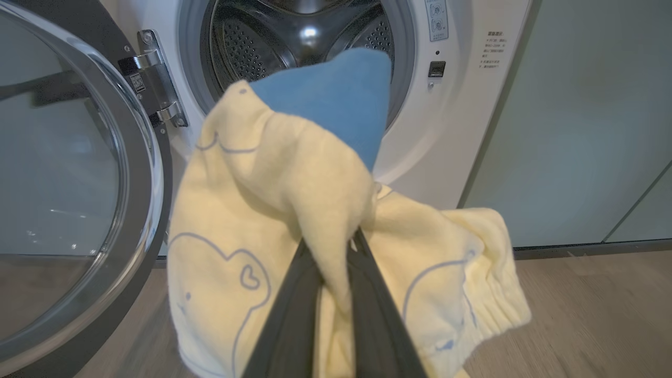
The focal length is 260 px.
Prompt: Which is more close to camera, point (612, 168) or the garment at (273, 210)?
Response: The garment at (273, 210).

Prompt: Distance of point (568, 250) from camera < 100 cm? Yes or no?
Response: Yes.

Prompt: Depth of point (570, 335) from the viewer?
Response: 52.8 cm.

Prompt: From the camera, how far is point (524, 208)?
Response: 53.1 cm.

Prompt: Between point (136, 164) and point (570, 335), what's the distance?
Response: 85.5 cm.

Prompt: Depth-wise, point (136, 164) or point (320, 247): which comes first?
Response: Point (320, 247).

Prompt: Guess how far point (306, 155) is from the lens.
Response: 7.9 cm.

